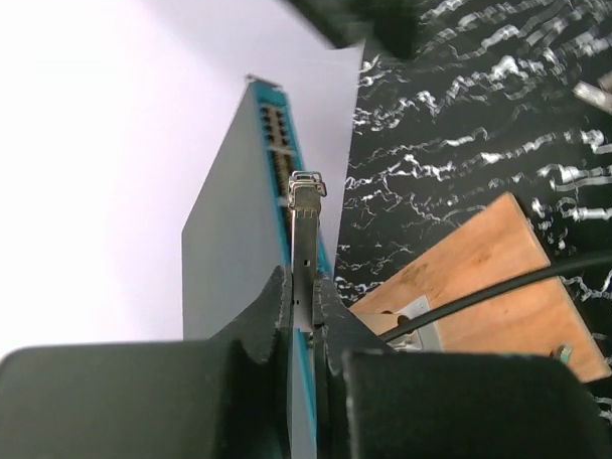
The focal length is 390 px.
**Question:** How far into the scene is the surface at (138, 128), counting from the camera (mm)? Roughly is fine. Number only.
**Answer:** 626

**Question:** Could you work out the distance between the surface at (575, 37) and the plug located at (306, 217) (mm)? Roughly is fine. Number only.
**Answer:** 506

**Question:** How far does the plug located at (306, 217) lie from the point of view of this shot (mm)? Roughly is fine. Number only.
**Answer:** 127

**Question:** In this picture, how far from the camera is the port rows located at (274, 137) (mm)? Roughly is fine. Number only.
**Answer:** 382

